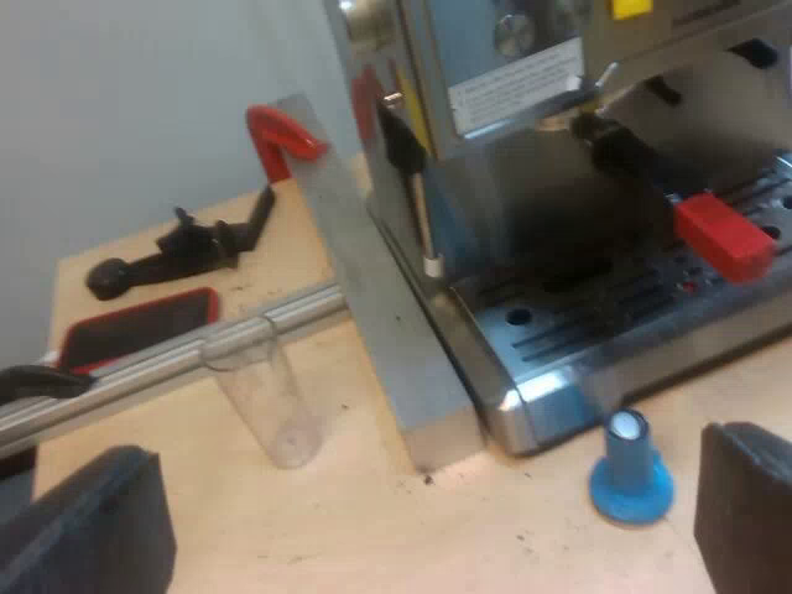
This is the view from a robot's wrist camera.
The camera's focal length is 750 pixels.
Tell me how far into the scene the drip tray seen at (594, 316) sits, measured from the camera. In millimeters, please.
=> That's 513 millimeters.
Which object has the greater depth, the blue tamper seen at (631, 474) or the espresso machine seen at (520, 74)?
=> Farther: the blue tamper
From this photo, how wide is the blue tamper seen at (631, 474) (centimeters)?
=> 4.4 centimeters wide.
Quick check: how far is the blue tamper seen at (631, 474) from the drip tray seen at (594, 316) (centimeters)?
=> Approximately 11.7 centimeters.
